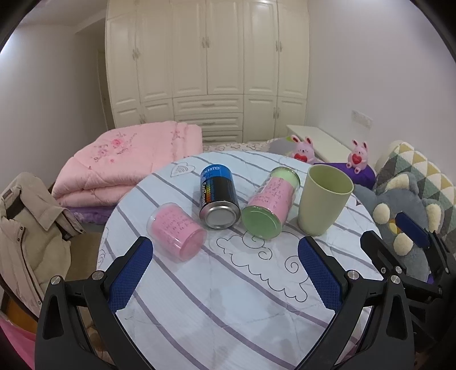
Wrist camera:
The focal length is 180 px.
How much distance separates the camera from the pink quilt at pixel <100, 174>? Measure in centimeters. Answer in a sentence.
Answer: Judging by eye, the pink quilt at pixel <100, 174> is 72.4 centimeters from the camera.
Sanity check: how long is the small pink container at pixel <171, 228> really? Measure in centimeters. Answer in a sentence.
Answer: In the real world, the longest dimension of the small pink container at pixel <171, 228> is about 8.3 centimeters.
Where along the depth axis is the light green cup, counting from the camera? Measure in centimeters. Answer in a sentence.
Answer: The range from the camera to the light green cup is 20.2 centimeters.
